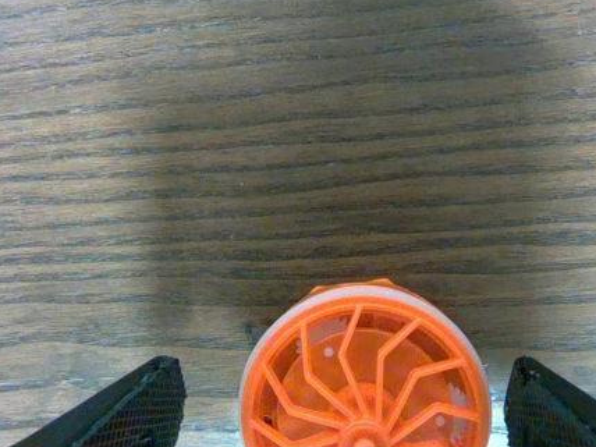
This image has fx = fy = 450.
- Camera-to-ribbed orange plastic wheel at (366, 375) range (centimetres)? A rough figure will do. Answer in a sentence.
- It's about 9 centimetres away.
